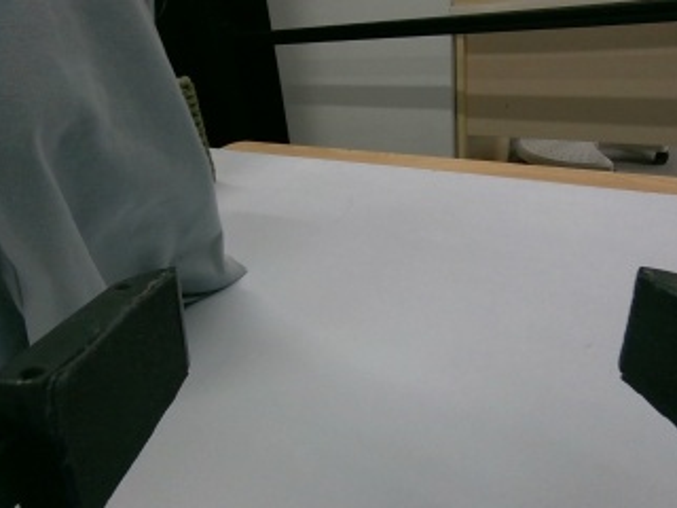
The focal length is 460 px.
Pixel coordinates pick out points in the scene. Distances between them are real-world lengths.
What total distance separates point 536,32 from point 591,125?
0.308m

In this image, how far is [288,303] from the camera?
0.314 meters

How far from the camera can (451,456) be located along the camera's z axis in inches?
7.71

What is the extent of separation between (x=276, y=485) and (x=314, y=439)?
0.088 ft

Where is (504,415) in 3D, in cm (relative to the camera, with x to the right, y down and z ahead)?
(7.7, 7.5, 20.9)

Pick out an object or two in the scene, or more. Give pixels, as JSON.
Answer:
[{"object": "hanging cloth", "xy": [62, 159]}]

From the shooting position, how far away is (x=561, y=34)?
1.220 metres

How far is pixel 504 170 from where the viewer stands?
520 millimetres

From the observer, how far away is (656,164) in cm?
173.5

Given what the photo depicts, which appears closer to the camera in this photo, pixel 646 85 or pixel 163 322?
pixel 163 322

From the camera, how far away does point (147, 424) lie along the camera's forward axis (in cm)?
7.5

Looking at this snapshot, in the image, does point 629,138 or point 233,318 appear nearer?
point 233,318

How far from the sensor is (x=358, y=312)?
295 millimetres

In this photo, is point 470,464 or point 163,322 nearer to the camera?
point 163,322

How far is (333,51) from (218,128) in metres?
0.493

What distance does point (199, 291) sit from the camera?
333 mm

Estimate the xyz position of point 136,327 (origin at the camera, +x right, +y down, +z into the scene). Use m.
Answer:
(-0.031, 0.011, 0.072)

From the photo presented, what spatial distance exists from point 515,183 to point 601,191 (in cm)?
7.6
